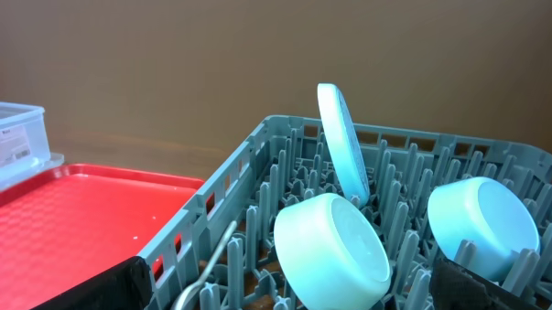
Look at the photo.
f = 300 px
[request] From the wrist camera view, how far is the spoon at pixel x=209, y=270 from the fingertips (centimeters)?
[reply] approx. 24.2 cm
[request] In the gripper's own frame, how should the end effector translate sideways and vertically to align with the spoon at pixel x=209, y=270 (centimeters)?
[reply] 8.6 cm left and 15.8 cm down
